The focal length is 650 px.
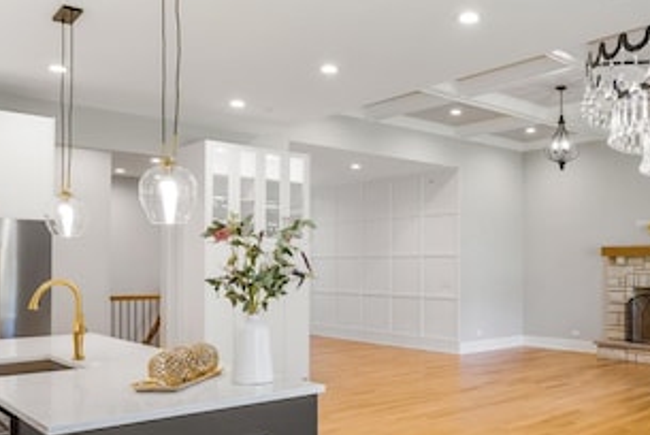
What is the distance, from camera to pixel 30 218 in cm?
594

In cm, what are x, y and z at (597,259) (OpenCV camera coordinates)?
(406, 61, 909)

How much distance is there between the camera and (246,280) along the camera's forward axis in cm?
262

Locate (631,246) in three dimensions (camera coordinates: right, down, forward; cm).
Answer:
(432, 40, 855)

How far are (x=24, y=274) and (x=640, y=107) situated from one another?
505 centimetres

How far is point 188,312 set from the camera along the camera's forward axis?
710 cm

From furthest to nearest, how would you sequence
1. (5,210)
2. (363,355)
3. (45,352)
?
(363,355) → (5,210) → (45,352)

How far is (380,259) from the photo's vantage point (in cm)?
1094

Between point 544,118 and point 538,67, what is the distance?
2.37 metres

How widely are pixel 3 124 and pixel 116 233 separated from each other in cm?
440

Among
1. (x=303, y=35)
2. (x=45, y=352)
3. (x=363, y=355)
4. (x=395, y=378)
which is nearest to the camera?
(x=45, y=352)

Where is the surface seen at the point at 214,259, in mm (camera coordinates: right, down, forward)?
(-1103, 454, 7006)

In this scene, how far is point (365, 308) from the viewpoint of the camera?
441 inches

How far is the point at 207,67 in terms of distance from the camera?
5607 millimetres

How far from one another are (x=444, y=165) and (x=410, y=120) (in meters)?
1.04

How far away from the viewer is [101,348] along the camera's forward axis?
158 inches

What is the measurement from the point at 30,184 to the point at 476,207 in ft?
20.0

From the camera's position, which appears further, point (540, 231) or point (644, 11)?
point (540, 231)

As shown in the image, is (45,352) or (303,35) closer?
(45,352)

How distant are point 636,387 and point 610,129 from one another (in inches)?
193

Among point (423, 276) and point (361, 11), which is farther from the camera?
point (423, 276)

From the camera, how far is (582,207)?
937 centimetres

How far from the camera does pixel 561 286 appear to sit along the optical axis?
31.5 feet
